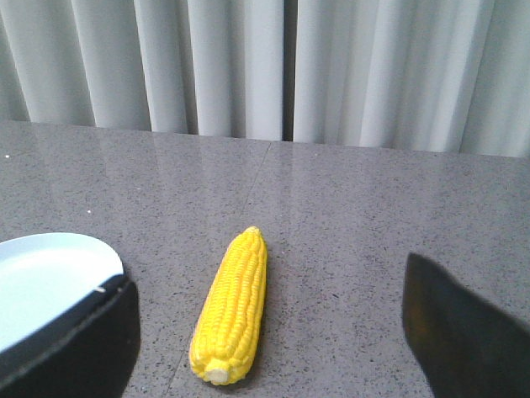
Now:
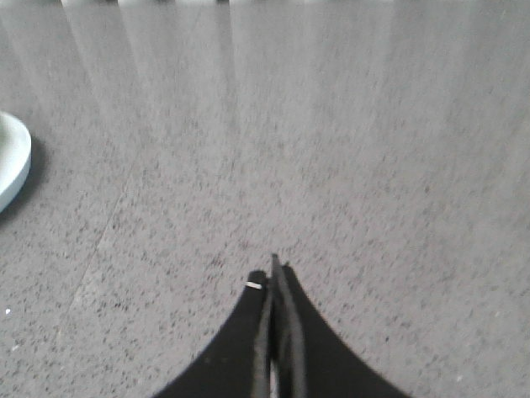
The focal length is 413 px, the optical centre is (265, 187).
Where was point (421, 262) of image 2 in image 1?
out of view
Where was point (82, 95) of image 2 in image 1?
[165, 222]
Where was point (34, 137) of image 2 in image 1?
[122, 261]
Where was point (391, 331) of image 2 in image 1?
out of view
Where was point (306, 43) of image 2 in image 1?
[361, 186]
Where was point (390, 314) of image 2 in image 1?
out of view
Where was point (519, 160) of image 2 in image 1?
out of view
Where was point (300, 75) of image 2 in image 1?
[355, 219]
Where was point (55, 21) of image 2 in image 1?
[145, 144]
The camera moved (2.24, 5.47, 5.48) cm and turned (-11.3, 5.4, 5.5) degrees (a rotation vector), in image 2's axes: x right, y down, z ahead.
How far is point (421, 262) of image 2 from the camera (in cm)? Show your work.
In image 1: out of view, so can't triangulate
Estimated depth ≈ 26.9 cm
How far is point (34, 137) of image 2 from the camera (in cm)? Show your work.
In image 1: (122, 261)
Lens distortion: small
Without the rotation = (122, 261) rotated by (11.3, -5.4, -5.5) degrees = (84, 195)
Shift in y = 195 - 137 = 58 px
Pixels from centre = 195 - 187 = 8 px
Depth = (focal length · move down - pixels from centre · move ahead) / shift = (413 · 5.47 - 8 · 5.48) / 58 = (2259.11 - 43.84) / 58 = 2215.27 / 58 = 38.2 cm
